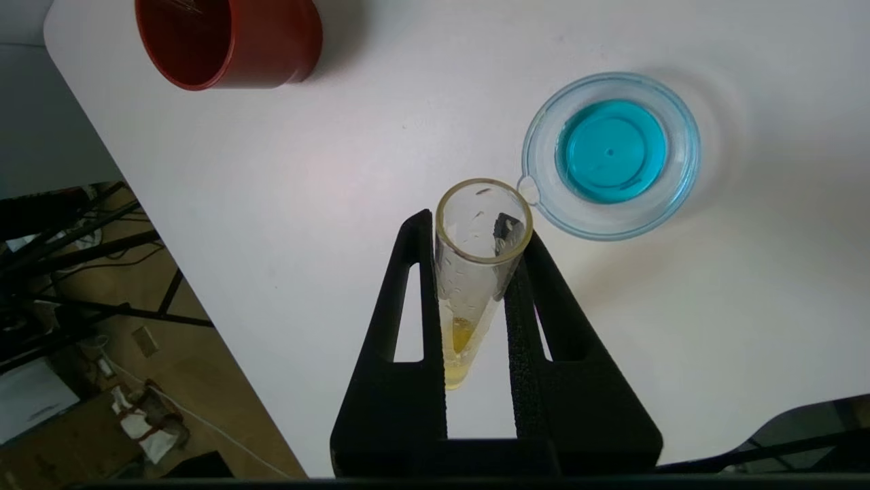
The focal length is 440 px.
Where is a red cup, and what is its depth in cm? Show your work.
Position in the image: (261, 56)
Edges: (144, 45), (321, 45)
Size in pixels = 321 - 144 = 177 px
Actual size ~ 11.2 cm
Depth = focal length * actual size / size in pixels = 440 * 11.2 / 177 = 27.8 cm
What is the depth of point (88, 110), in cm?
45.8
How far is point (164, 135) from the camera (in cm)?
42.2
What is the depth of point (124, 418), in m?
1.936
